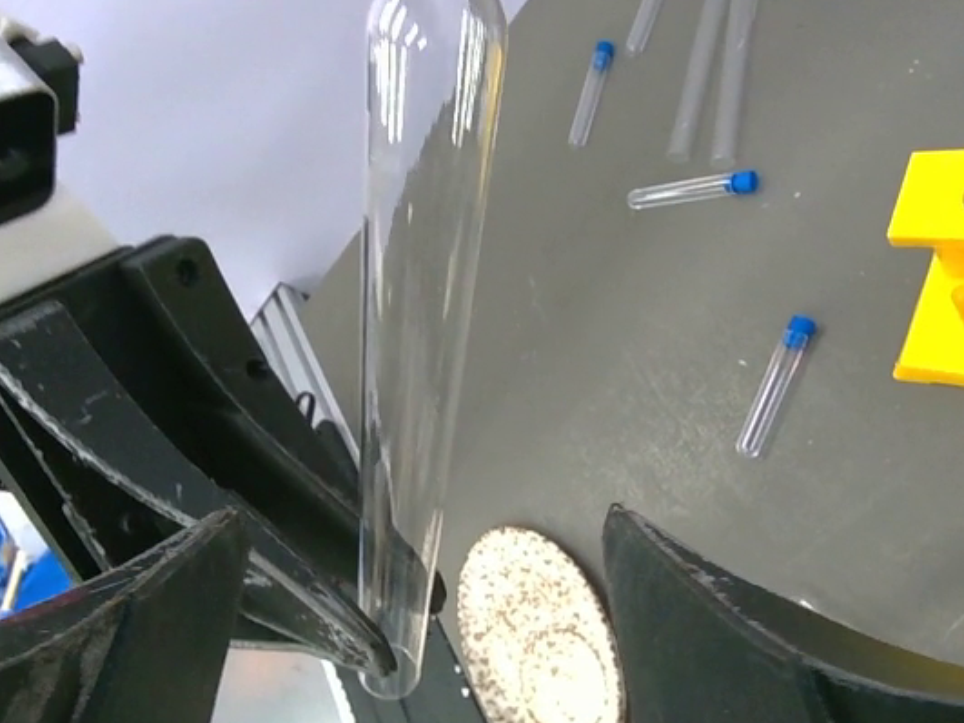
(1) Work out how far the tube at (445, 120) is from the camera's viewpoint.
a: 0.302 m
b: 0.094 m
c: 0.169 m
Solution: b: 0.094 m
(2) The tube at (445, 120) sideways from the fingers: how far?
Solution: right by 0.004 m
